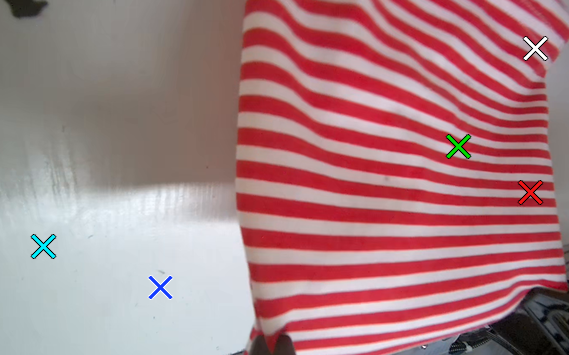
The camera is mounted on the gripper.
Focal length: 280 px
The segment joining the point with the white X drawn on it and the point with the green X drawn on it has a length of 8 cm.
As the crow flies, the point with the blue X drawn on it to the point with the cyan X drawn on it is 6 cm.
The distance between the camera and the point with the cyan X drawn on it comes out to 12 cm.
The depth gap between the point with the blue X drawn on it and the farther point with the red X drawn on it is 5 cm.
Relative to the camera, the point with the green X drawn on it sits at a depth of 18 cm.
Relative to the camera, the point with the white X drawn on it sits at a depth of 19 cm.
